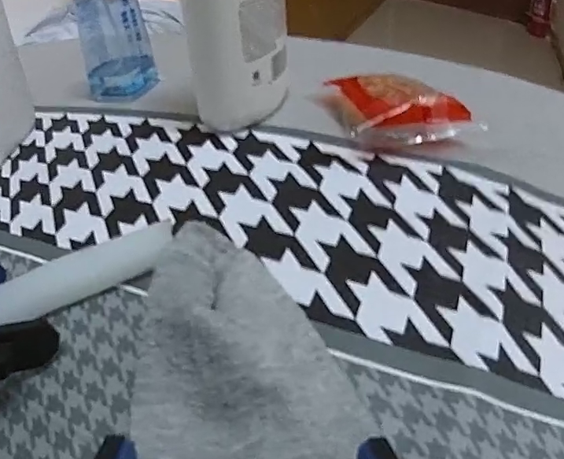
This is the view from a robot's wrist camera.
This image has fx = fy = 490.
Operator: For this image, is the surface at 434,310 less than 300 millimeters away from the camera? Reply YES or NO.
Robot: YES
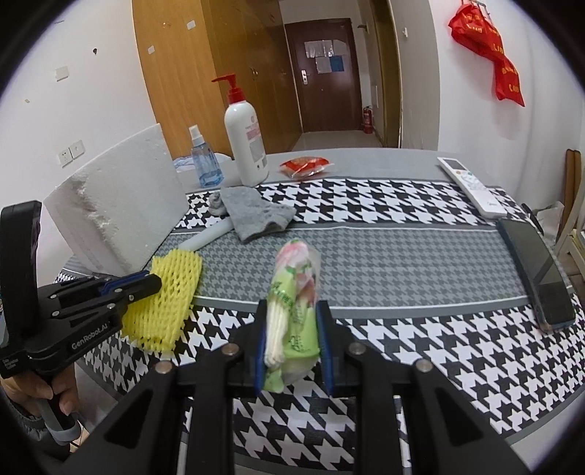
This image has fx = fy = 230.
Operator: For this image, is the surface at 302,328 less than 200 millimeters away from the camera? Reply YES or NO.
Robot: YES
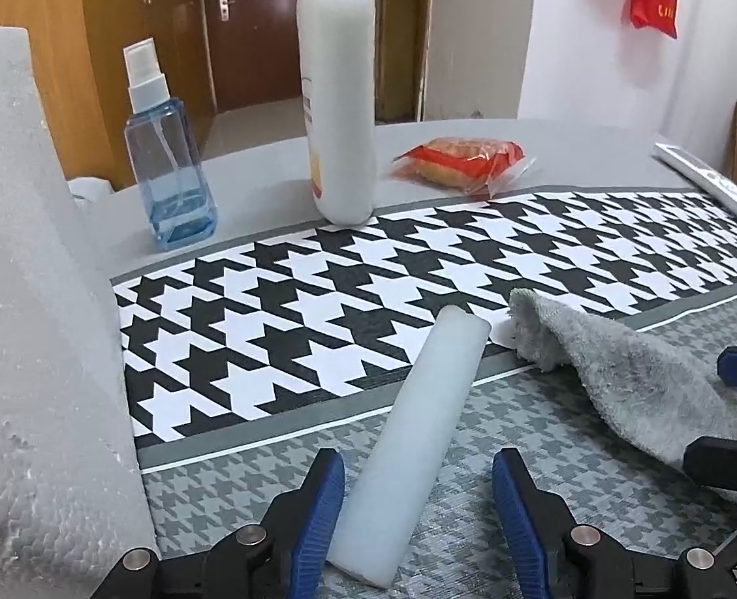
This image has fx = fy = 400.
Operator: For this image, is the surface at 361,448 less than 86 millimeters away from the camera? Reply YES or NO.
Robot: NO
